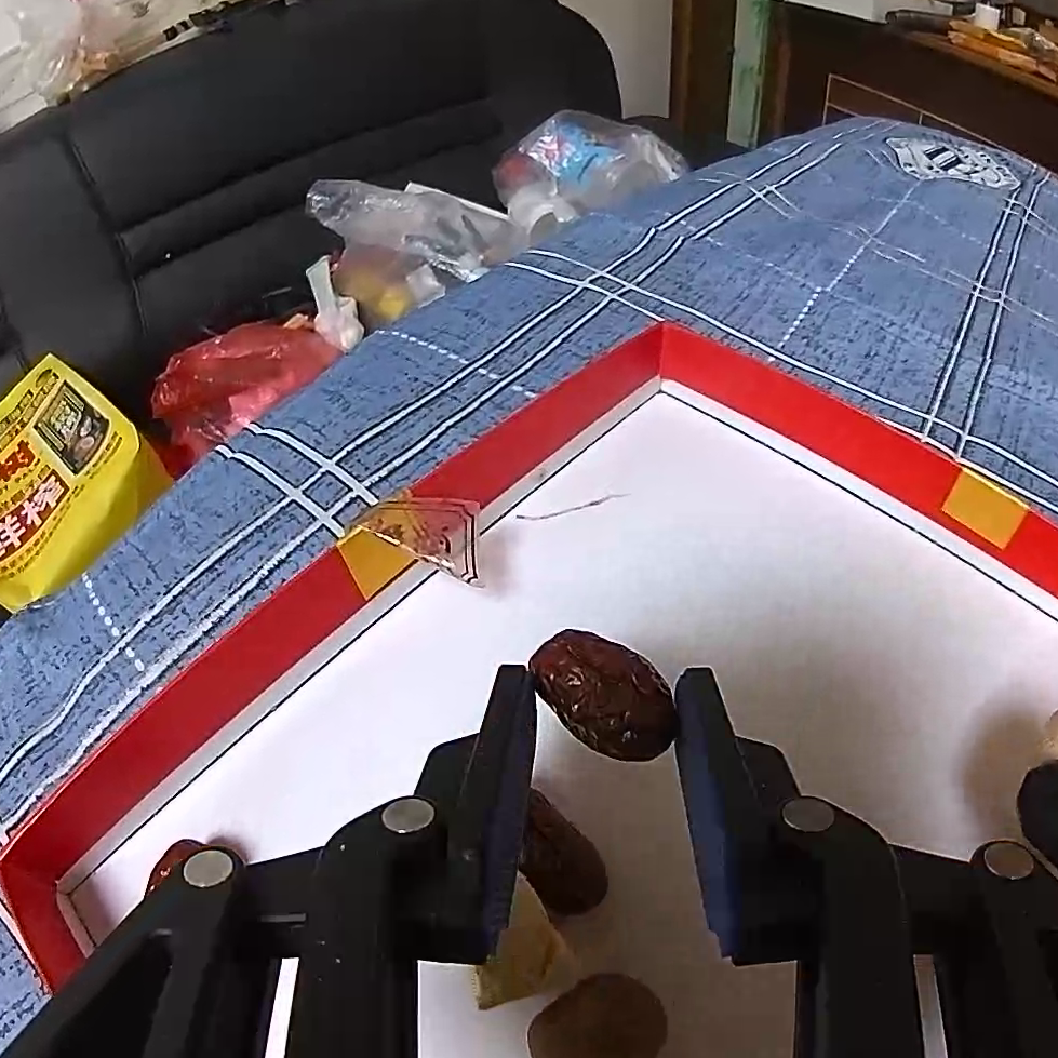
> If you measured the wrinkled dark-brown date at pixel (601, 691) with a tape, what would you get along its longest side, in cm?
Around 2.9 centimeters long.
> Ignore everything else; how wide is the wrinkled dark-brown date at pixel (601, 691), in cm?
Around 1.9 centimeters across.
> Check which of the cloth and the brown round fruit at pixel (601, 1032) is farther from the camera.
I think the cloth.
> Of the wrinkled dark-brown date at pixel (601, 691) and the yellow bag, which is a longer way from the camera?
My answer is the yellow bag.
